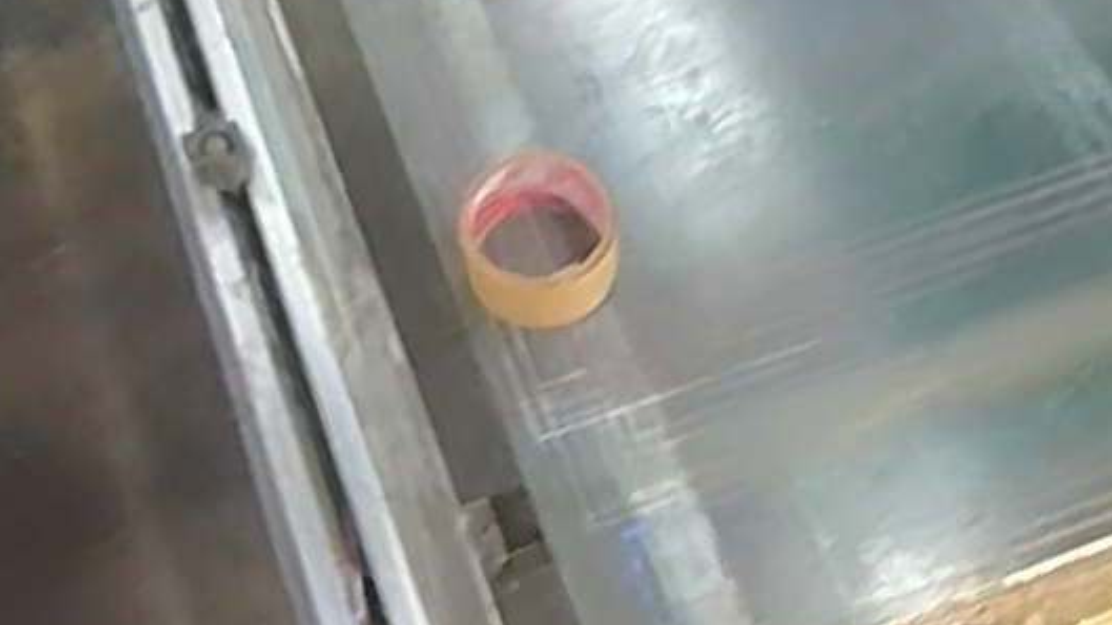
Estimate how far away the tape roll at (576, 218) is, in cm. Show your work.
Edges: (537, 151), (537, 332)
True size ≈ 10.4 cm
Apparent size = 332 - 151 = 181 px
Focal length ≈ 1360 px
Distance = focal length × true size / apparent size = 1360 × 10.4 / 181 = 78.1 cm
